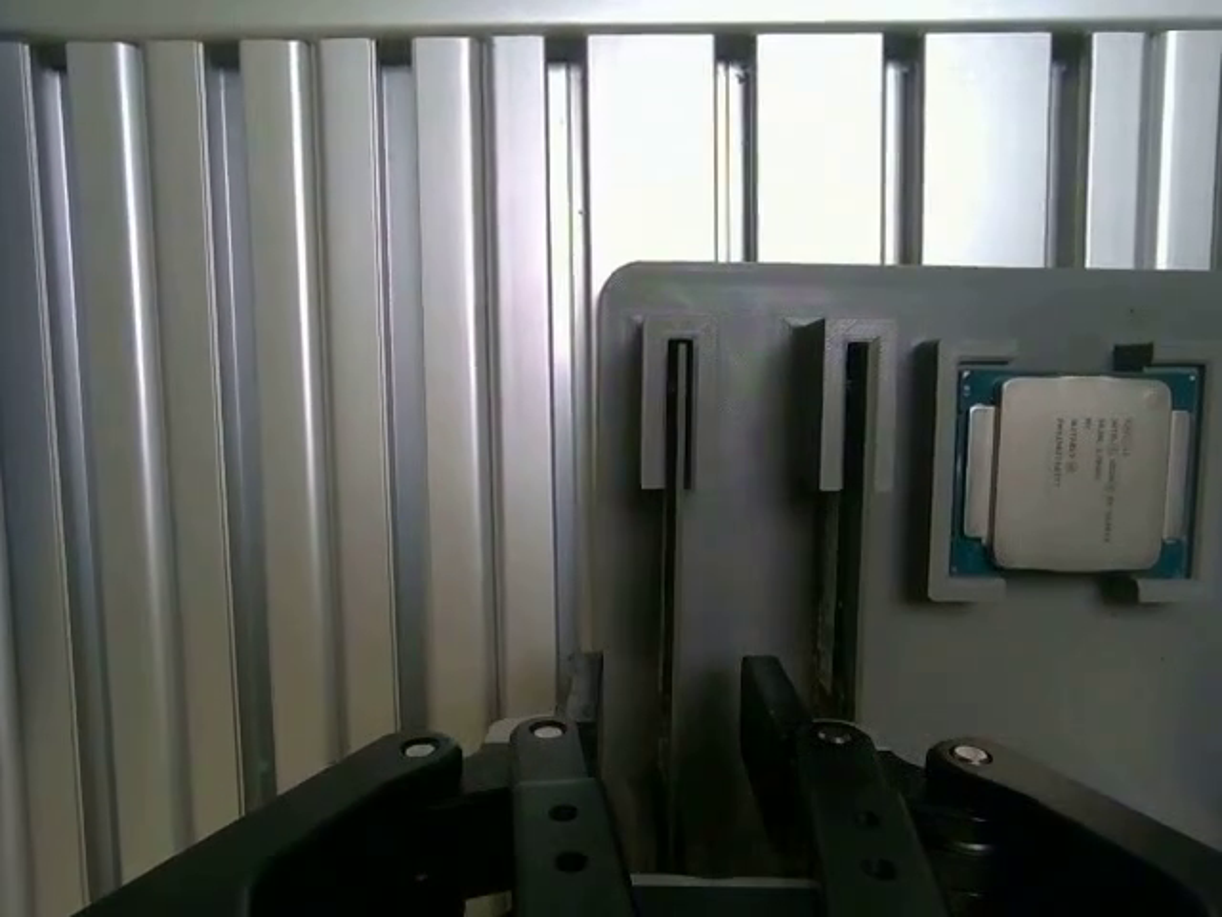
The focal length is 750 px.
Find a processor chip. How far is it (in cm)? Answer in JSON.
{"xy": [1083, 440], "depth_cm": 16.0}
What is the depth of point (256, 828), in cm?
8.4
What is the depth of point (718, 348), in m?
0.17
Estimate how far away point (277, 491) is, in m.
0.18
